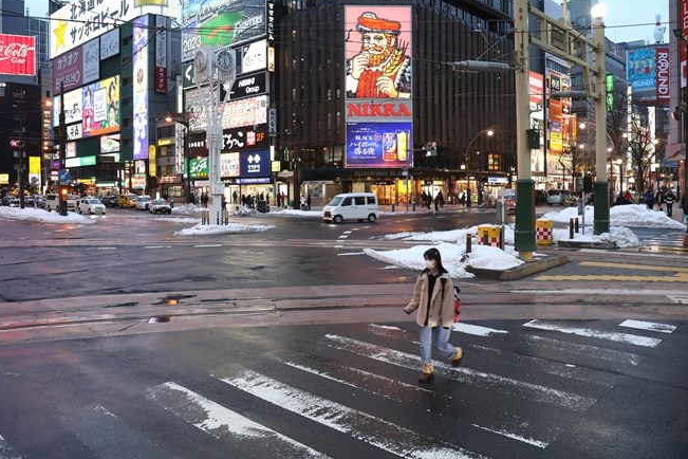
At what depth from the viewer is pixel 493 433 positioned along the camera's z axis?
4.66 m

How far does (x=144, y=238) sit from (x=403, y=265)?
1477 centimetres

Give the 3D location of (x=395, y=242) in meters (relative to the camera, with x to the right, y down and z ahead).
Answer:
(2.06, 0.52, 21.61)

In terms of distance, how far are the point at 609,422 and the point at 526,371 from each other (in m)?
1.47

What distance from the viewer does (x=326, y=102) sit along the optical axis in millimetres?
65834

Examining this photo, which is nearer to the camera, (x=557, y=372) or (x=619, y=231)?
(x=557, y=372)

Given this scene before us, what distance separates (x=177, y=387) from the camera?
590 centimetres

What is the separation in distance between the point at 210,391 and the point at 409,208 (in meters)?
51.8

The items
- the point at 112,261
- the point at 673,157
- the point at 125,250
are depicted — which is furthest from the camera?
the point at 673,157

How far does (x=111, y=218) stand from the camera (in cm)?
4419

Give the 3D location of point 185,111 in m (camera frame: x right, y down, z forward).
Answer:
(-22.93, -17.09, 79.35)

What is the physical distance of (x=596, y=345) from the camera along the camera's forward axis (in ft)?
24.1

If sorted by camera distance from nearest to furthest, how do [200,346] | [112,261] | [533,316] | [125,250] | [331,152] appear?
[200,346], [533,316], [112,261], [125,250], [331,152]

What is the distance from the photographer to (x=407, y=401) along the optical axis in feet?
17.8

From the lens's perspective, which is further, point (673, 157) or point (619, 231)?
point (673, 157)

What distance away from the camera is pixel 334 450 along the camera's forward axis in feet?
14.3

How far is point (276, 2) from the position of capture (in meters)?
71.2

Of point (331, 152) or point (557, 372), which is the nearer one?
point (557, 372)

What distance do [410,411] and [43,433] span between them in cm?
321

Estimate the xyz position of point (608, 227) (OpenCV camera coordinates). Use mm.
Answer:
(10195, -65, 20821)

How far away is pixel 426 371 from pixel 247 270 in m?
9.52

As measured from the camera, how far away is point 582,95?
56.4ft

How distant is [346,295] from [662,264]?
369 inches
